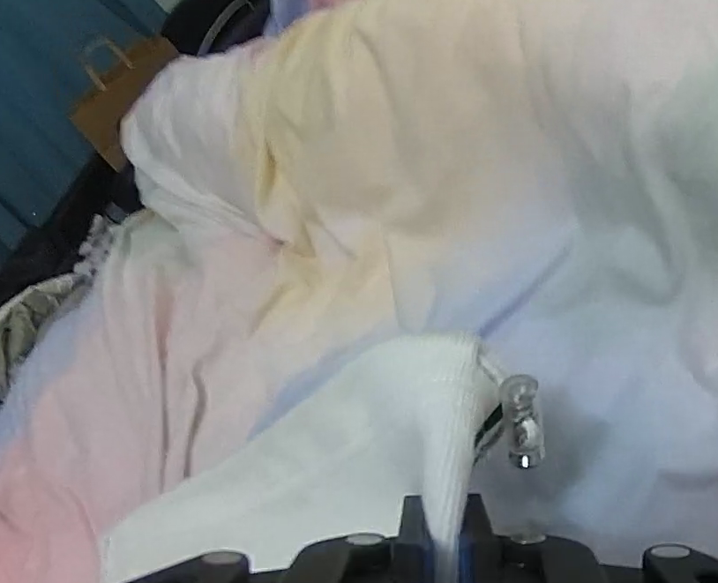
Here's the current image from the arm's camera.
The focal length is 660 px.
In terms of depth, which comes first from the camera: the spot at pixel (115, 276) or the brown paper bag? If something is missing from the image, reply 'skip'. The spot at pixel (115, 276)
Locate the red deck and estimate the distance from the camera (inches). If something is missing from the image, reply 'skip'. skip
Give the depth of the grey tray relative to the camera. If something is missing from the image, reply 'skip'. skip
